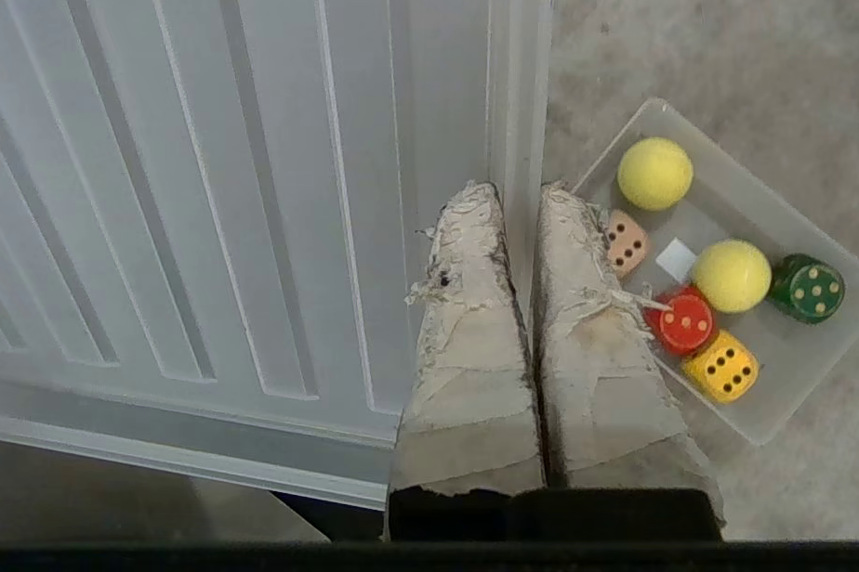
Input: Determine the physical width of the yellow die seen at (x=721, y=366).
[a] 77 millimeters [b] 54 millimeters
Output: [b] 54 millimeters
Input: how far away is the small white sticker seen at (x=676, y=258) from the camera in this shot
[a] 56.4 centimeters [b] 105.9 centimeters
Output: [a] 56.4 centimeters
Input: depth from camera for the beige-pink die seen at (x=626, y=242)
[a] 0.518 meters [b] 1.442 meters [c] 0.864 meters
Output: [a] 0.518 meters
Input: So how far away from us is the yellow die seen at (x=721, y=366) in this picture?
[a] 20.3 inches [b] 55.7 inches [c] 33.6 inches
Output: [a] 20.3 inches
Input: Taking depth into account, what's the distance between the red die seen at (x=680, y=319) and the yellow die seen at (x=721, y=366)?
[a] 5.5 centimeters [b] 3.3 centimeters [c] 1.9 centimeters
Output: [a] 5.5 centimeters
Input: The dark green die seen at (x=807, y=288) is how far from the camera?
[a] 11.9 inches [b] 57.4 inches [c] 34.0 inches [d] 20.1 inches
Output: [d] 20.1 inches
